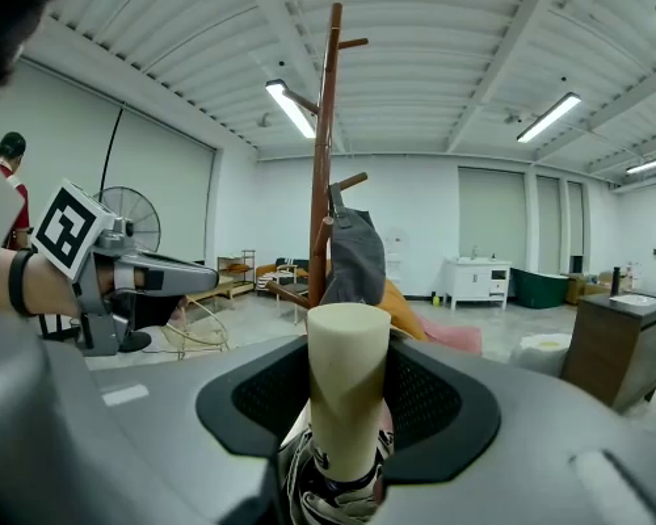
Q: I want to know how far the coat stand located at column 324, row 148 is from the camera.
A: 34 cm.
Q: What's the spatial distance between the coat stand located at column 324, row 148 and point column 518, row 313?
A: 358 cm.
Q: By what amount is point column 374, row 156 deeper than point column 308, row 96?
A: 127 cm.
